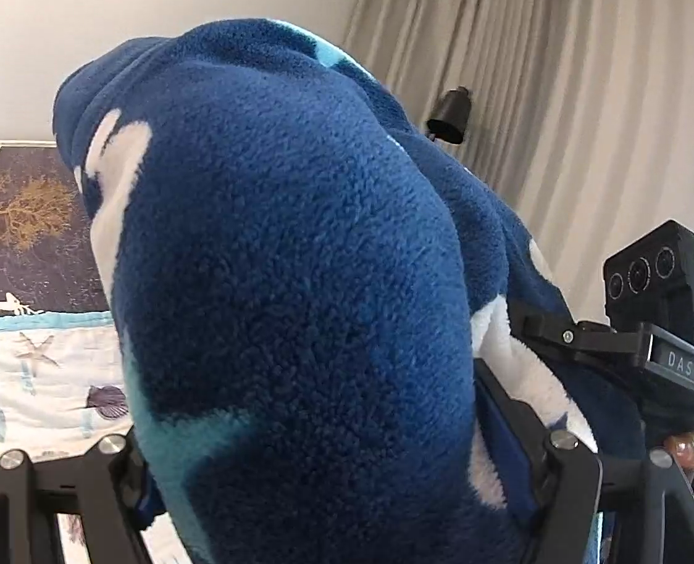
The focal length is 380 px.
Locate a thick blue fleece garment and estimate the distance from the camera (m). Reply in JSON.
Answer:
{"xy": [289, 278], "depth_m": 0.072}

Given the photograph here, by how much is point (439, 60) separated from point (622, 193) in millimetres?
772

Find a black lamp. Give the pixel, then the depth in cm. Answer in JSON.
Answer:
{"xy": [449, 115], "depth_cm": 98.3}

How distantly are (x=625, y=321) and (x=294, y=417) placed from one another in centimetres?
21.0

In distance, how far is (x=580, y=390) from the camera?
122 mm

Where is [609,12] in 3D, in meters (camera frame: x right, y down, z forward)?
(0.841, -0.833, 0.749)

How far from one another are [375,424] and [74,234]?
1026 millimetres

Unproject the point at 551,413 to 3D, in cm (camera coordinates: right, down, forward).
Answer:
(6.3, 4.1, 10.0)

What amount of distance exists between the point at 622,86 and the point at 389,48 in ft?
2.899

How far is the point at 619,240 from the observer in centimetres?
87.7

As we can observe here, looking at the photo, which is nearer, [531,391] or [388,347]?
[388,347]

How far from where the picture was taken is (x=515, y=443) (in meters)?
0.082

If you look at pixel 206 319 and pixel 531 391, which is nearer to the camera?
pixel 206 319

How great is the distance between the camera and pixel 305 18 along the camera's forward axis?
1268 millimetres

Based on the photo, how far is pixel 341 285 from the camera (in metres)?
0.074

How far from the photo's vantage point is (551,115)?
0.950 m

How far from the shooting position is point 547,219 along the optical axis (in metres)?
1.017

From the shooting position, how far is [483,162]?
1100 mm
